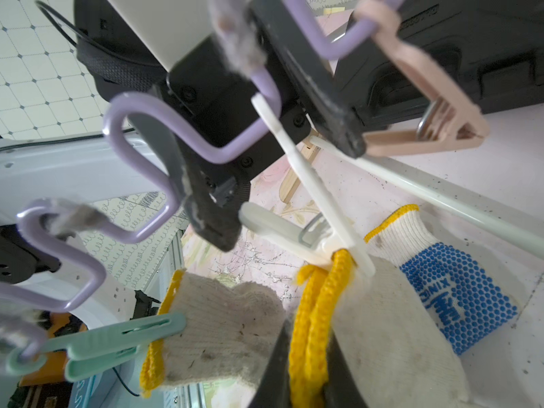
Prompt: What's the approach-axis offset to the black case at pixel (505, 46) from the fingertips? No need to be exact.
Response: The black case at pixel (505, 46): 15 centimeters.

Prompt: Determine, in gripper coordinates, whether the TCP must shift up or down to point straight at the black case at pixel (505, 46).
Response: It's up.

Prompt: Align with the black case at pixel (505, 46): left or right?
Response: Right, no doubt.

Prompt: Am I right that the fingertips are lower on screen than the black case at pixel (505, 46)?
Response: Yes.

